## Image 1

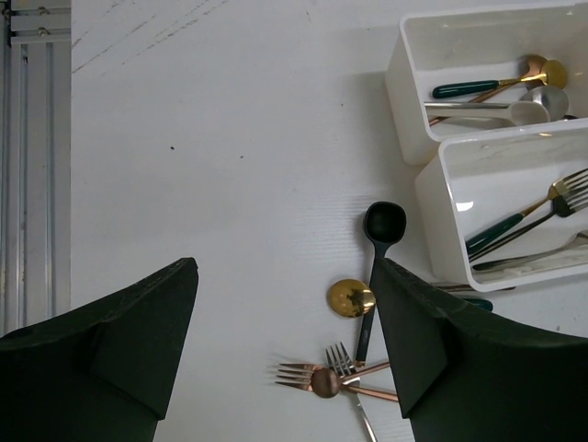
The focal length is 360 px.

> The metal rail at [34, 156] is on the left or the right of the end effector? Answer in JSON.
{"result": "left"}
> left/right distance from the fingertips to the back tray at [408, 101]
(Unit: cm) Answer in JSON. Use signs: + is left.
{"left_cm": -12.4}
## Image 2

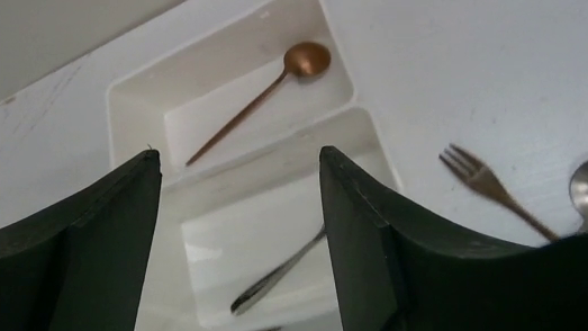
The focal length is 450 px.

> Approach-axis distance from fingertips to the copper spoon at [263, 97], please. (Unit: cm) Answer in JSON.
{"result_cm": 24.7}
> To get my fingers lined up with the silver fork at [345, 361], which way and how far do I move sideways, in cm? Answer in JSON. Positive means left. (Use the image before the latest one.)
{"left_cm": -5.7}
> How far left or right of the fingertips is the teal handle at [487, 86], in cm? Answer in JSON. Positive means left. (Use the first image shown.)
{"left_cm": -24.3}
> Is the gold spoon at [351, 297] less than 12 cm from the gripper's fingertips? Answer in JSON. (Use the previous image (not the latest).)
{"result": false}
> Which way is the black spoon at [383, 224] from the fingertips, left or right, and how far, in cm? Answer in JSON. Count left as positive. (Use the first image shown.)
{"left_cm": -10.2}
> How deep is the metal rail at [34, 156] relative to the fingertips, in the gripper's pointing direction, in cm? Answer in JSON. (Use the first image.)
{"result_cm": 24.6}
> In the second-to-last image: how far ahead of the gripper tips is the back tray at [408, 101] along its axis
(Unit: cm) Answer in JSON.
{"result_cm": 25.7}
